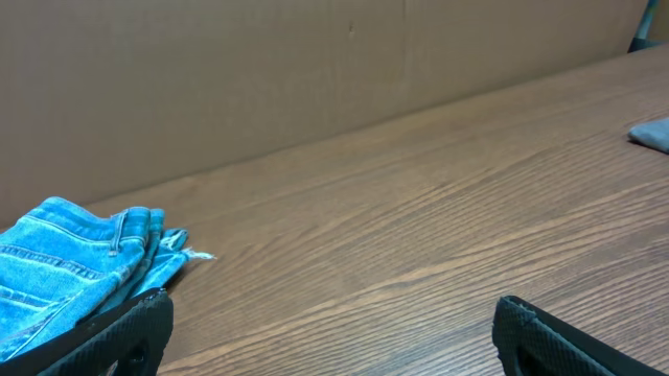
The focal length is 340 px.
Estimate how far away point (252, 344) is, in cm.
28.9
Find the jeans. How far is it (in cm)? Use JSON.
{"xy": [82, 260], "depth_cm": 34.6}
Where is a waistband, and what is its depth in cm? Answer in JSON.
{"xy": [138, 220], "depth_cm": 35.4}
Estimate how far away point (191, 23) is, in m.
0.480
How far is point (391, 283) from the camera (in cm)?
32.1
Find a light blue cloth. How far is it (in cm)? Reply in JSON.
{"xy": [649, 134], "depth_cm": 44.1}
